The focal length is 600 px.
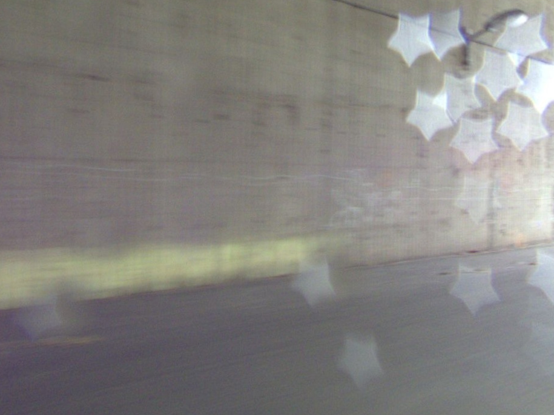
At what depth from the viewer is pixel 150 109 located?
667 cm

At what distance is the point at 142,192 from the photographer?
6673 mm

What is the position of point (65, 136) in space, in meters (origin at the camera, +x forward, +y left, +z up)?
(6.02, 2.16, 0.70)

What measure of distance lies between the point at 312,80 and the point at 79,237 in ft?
12.9

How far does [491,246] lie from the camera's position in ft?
39.0

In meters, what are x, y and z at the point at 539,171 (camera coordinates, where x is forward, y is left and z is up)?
(13.09, -5.62, 0.75)

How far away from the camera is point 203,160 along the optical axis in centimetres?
717

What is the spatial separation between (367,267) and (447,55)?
13.8 feet

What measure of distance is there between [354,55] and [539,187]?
255 inches

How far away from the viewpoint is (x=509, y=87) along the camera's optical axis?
477 inches

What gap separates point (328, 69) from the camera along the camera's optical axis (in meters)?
8.56

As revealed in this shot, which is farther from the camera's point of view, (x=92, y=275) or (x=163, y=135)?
(x=163, y=135)

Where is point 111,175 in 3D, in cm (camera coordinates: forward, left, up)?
(640, 179, 34)

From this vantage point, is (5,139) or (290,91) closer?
(5,139)

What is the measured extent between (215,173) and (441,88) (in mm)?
5067

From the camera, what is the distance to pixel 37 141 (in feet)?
19.2

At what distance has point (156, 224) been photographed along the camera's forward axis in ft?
22.2

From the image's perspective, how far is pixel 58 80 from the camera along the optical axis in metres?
5.93

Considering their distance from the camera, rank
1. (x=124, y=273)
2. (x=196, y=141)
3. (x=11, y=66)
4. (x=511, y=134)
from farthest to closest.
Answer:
(x=511, y=134)
(x=196, y=141)
(x=124, y=273)
(x=11, y=66)

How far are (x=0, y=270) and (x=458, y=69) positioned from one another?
8.40 m

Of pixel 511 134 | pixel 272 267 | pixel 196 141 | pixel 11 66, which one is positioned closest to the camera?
pixel 11 66

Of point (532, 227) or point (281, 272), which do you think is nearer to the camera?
point (281, 272)

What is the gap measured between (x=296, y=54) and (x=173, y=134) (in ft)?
7.43
